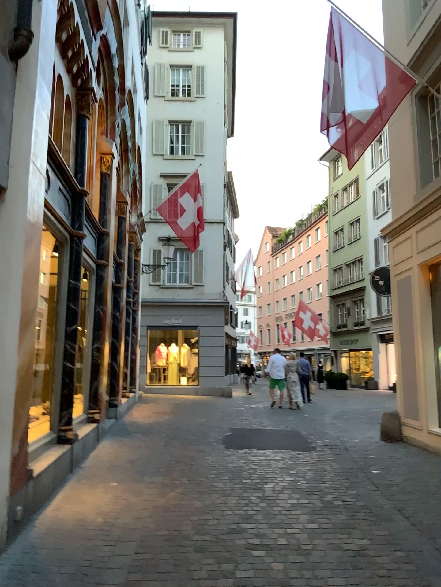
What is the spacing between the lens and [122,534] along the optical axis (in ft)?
12.4

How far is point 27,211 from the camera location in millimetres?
3570

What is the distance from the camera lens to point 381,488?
495 cm

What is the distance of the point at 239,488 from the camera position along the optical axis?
487cm

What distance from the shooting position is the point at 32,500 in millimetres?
4371

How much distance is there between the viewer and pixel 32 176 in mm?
3623

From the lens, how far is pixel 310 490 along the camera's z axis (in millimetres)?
4809

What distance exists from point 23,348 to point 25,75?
1.98m

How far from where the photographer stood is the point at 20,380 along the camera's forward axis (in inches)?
144

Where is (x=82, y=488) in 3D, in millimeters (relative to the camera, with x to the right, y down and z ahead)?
(-1355, 1995, 4840)

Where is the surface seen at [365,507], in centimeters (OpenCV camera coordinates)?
(131, 198, 440)

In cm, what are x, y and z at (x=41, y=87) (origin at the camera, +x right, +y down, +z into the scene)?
(-146, -164, 400)

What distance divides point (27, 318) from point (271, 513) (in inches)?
102

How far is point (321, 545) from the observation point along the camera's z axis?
3.56m
